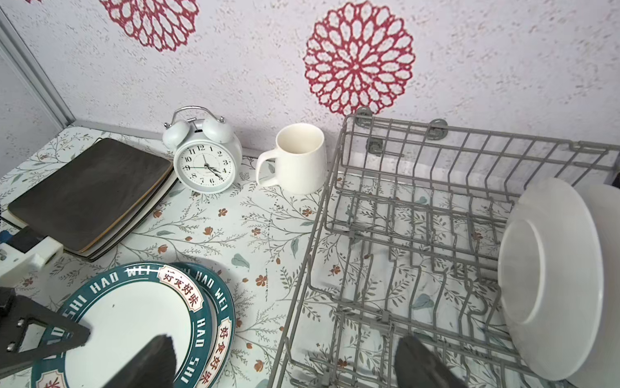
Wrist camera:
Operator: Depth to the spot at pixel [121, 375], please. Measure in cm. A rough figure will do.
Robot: The depth of the spot at pixel [121, 375] is 7 cm.
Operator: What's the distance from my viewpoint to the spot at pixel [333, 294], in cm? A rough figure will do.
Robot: The spot at pixel [333, 294] lies at roughly 38 cm from the camera.
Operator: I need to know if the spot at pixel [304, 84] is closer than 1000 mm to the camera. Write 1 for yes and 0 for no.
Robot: 1
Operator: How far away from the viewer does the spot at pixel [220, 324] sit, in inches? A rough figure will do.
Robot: Relative to the camera, the spot at pixel [220, 324] sits at a depth of 13 in.
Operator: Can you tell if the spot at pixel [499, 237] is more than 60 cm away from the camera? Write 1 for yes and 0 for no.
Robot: 0
